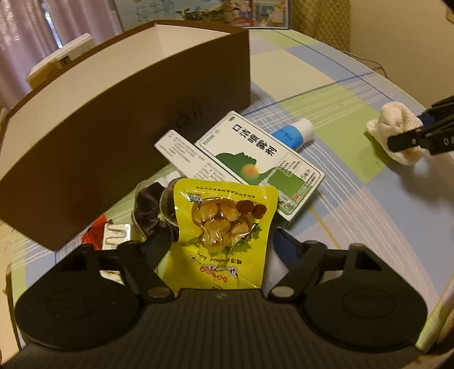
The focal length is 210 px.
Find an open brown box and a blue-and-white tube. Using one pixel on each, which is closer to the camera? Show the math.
Open brown box: at (119, 133), depth ≈ 18.0 cm
Blue-and-white tube: at (292, 133), depth ≈ 22.2 cm
Compare the depths: 18.0 < 22.2
Closer to the camera: open brown box
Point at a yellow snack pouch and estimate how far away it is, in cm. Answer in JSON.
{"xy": [224, 227], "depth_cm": 14.8}
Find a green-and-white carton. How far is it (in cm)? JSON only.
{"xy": [261, 162], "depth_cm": 18.4}
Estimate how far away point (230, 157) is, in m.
0.191
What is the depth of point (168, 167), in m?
0.249
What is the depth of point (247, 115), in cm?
28.4
